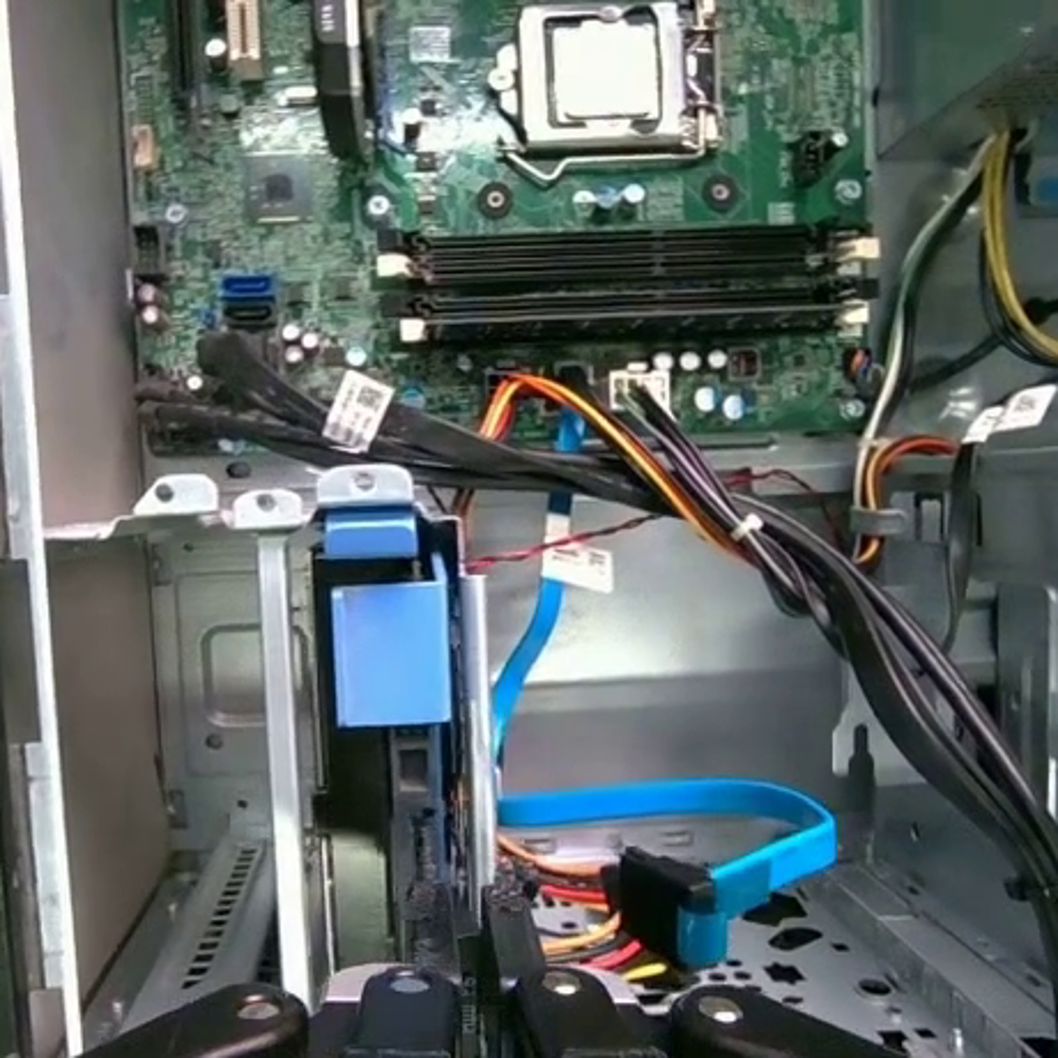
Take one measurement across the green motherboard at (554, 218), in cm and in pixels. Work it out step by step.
Real size ~ 24.2 cm
Opposite edges: (132, 218), (865, 218)
Size in the image = 865 - 132 = 733 px
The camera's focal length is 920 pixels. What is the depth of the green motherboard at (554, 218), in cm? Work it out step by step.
Distance from the camera = focal length * real size / size in the image = 920 * 24.2 / 733 = 30.4 cm
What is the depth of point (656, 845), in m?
0.33
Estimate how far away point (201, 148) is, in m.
0.29
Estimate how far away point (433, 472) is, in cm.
24.7
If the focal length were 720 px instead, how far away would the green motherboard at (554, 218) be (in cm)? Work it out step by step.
Distance from the camera = focal length * real size / size in the image = 720 * 24.2 / 733 = 23.8 cm
